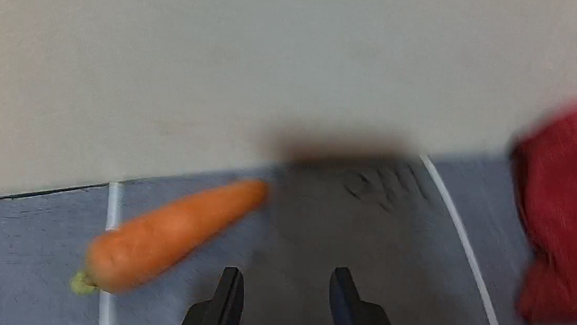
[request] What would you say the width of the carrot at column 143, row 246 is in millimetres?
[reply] 28 mm.
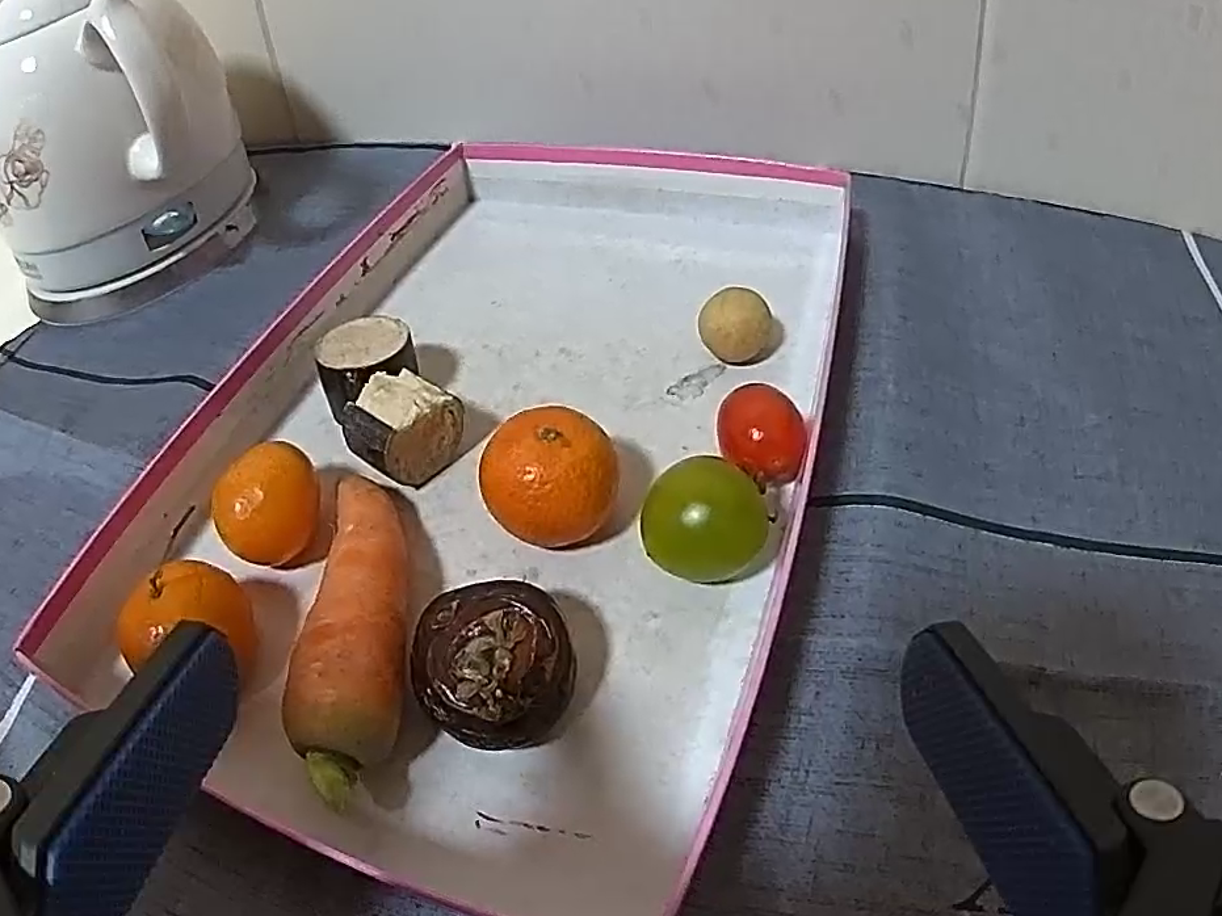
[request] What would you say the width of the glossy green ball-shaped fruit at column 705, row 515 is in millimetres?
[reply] 33 mm.
